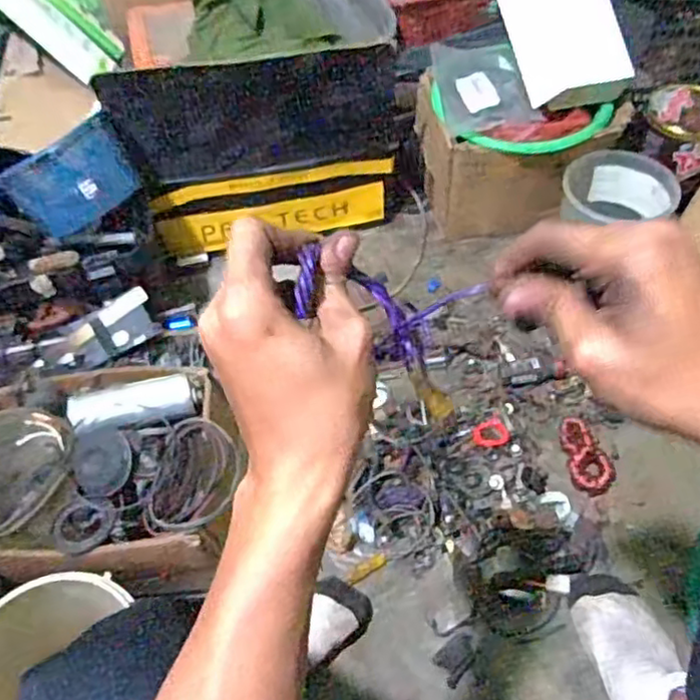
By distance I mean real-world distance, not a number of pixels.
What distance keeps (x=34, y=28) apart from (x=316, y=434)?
3.452ft

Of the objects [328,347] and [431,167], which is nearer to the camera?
[328,347]

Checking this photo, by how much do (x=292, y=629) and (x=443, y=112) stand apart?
927 mm

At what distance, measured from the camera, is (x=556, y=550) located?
0.806 meters

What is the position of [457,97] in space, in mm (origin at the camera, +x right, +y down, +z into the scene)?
(165, -377, 1036)

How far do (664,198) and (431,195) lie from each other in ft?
1.260

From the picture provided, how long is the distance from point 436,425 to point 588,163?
1.687 ft

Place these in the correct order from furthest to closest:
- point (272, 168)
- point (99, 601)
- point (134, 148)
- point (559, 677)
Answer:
point (272, 168) > point (134, 148) > point (559, 677) > point (99, 601)

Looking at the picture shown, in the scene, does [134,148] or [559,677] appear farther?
[134,148]

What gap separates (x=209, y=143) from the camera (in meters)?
1.042

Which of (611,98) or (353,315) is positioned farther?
(611,98)

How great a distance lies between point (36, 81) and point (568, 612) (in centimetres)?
110.3

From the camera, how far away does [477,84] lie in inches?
40.83

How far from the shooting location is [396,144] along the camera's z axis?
3.820 ft

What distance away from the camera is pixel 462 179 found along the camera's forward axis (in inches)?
41.95

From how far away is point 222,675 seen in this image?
260 millimetres

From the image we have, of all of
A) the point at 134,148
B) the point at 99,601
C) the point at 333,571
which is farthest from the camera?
the point at 134,148

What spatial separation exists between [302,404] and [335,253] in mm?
78

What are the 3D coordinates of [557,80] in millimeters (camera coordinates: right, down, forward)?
(314, -401, 1025)

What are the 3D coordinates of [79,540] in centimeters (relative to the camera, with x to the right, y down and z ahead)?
(-27.5, 19.7, 68.2)

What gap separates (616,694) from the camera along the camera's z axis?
26.88 inches

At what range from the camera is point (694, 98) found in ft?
3.797

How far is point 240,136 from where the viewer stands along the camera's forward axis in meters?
1.062
